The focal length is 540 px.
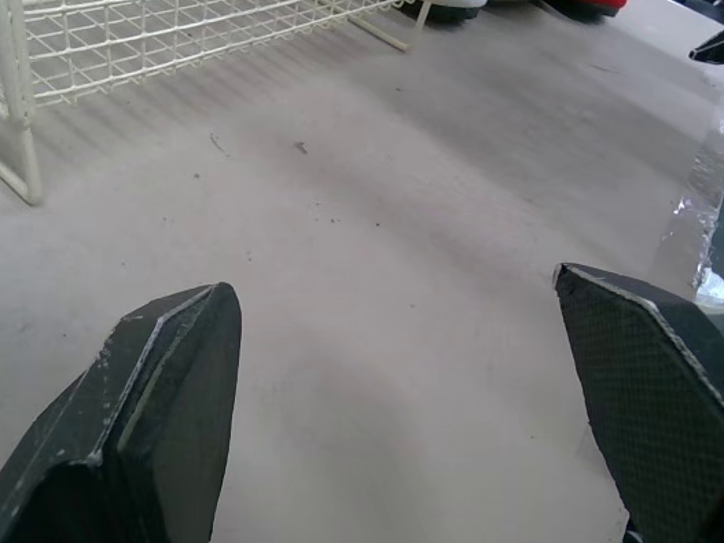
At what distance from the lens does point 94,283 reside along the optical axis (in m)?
0.15

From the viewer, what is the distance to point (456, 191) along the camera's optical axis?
235mm

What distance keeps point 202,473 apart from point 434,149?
20.7 cm

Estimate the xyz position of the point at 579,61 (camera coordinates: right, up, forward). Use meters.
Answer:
(0.157, 0.152, 0.391)

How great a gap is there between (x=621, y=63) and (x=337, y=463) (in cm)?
40.2

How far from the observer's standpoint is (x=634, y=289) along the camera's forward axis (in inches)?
3.17

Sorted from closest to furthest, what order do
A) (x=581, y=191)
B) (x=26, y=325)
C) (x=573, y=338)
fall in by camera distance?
1. (x=573, y=338)
2. (x=26, y=325)
3. (x=581, y=191)

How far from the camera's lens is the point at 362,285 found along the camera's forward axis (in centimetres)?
18.0

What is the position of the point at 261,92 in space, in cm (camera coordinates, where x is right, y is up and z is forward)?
(-4.5, 8.1, 24.3)

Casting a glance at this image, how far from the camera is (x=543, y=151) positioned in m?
0.28

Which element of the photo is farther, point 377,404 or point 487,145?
point 487,145

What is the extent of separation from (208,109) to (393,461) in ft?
0.52

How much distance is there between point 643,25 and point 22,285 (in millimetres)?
552

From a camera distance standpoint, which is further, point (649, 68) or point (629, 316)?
point (649, 68)

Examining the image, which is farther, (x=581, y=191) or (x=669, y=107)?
(x=669, y=107)

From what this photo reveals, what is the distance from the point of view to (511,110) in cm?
30.5

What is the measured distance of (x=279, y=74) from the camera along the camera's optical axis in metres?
0.26

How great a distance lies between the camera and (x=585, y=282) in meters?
0.09

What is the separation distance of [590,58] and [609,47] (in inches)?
1.80

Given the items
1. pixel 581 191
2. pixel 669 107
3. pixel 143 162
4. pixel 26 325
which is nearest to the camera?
pixel 26 325

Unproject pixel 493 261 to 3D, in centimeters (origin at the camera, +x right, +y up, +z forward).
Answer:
(5.0, 0.4, 20.9)

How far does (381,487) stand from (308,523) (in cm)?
2.1

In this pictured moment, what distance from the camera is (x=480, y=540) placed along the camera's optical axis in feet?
0.43
